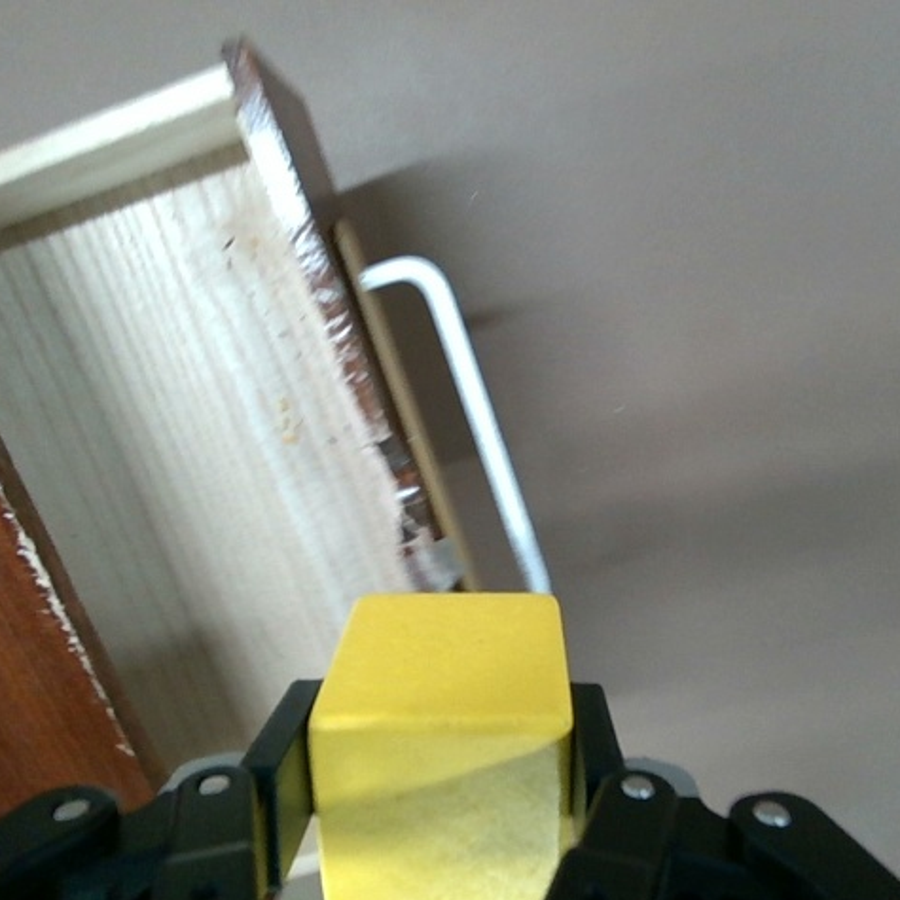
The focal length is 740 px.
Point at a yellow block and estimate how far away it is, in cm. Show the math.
Position in the image: (442, 730)
Edge pixels: (309, 751), (571, 751)
Size in pixels = 571 - 309 = 262 px
Physical size ≈ 4.7 cm
Depth = focal length · physical size / size in pixels = 740 · 4.7 / 262 = 13.3 cm
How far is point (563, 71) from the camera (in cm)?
40.5
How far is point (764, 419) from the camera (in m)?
0.446
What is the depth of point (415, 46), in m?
0.405
